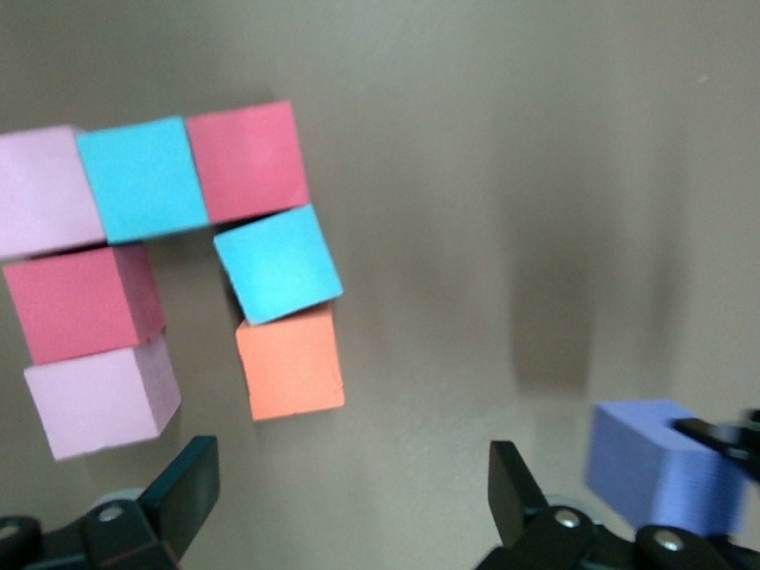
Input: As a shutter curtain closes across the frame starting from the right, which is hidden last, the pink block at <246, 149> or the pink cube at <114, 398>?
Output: the pink cube
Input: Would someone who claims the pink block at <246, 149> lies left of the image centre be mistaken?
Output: no
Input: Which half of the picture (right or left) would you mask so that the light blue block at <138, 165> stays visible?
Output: right
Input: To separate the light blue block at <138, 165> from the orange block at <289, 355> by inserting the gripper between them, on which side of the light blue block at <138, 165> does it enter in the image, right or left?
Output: right
